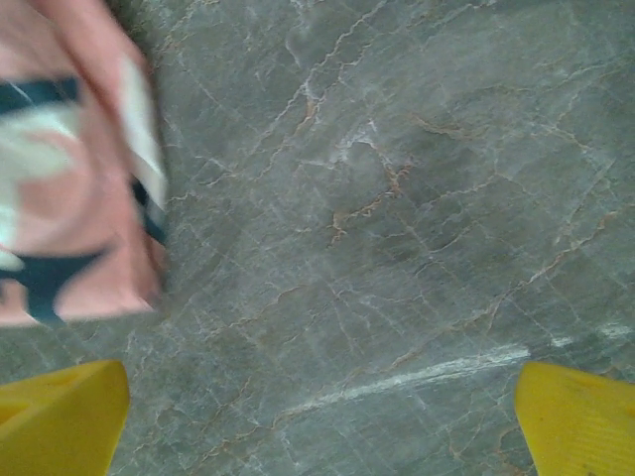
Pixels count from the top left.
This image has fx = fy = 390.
1. Checking alignment with the pink garment at [69, 198]: does the arm go left or right?
Left.
2. What's the approach distance from the fingertips to the pink garment at [69, 198]?
Approximately 3.9 inches.
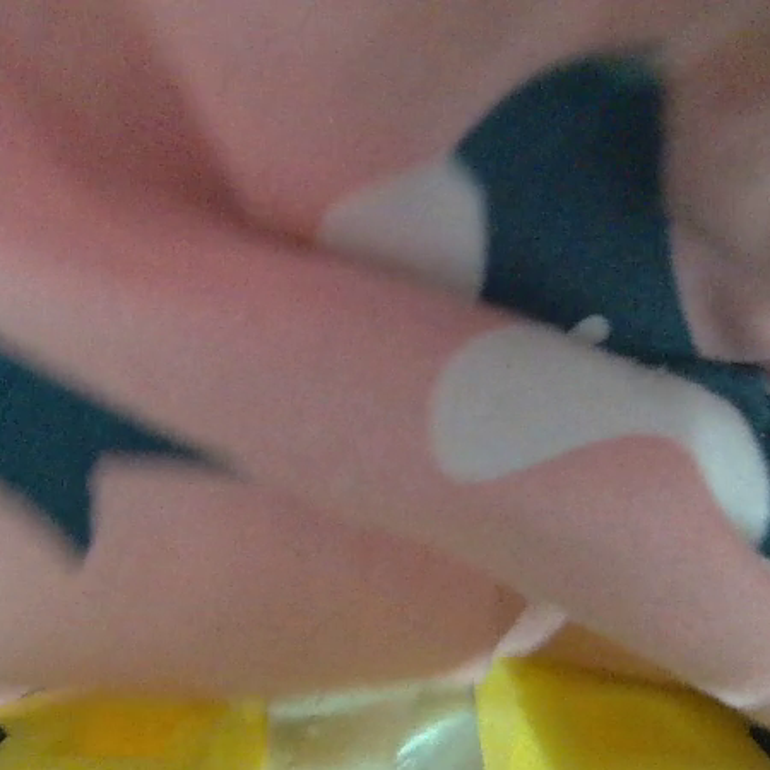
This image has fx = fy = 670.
3. Checking alignment with the pink cloth at [250, 565]: does the arm go left or right?
Left.
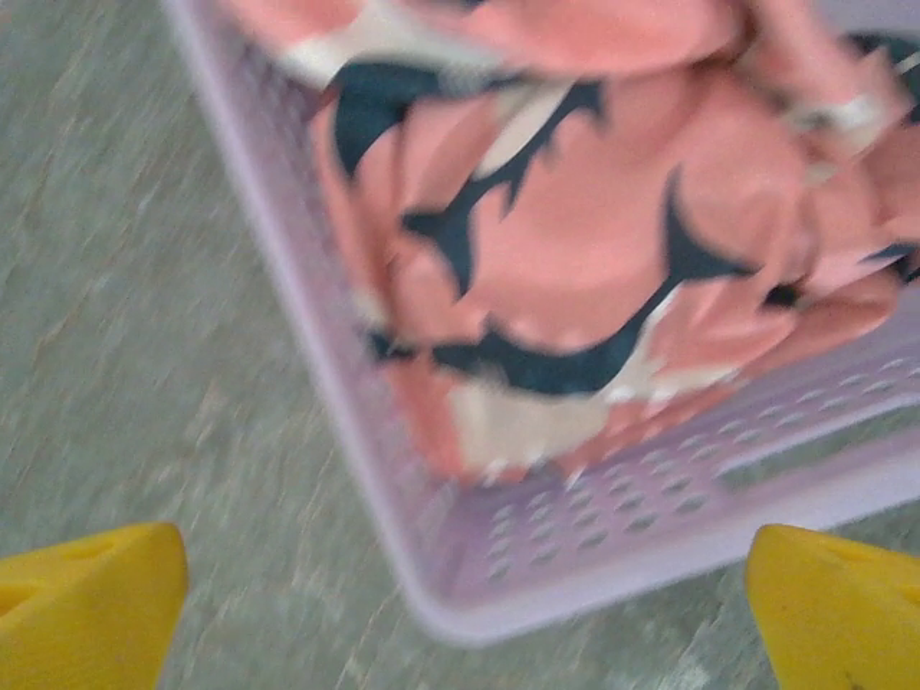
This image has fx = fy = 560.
4. Checking alignment with the smaller garment at [575, 245]: does the arm go left or right?
Right.
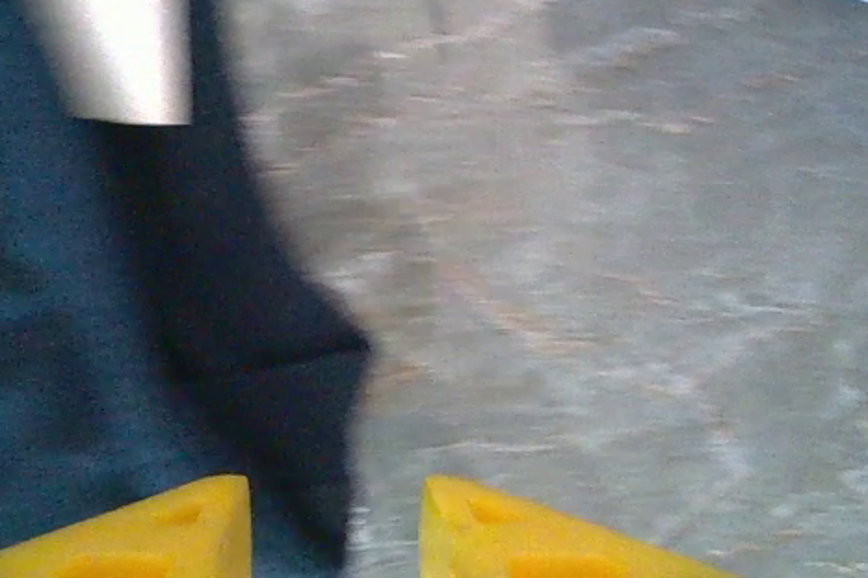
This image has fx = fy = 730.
5. Checking alignment with the white label: does the arm go left or right?
Left.
